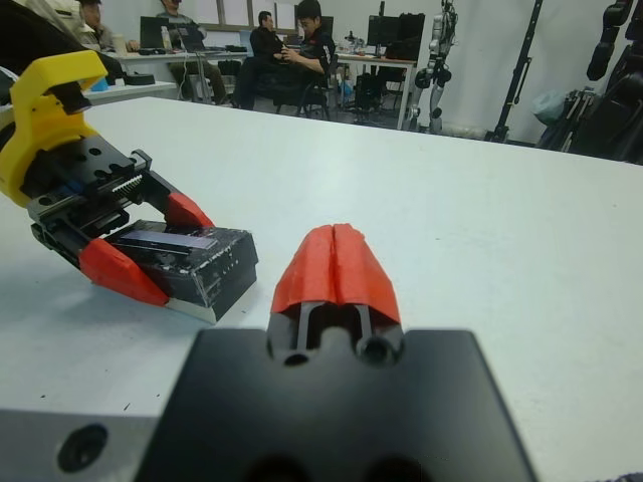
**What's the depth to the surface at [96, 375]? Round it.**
12cm.

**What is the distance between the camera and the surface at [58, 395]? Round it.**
11cm, roughly.

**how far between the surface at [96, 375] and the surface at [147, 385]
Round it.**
approx 2cm

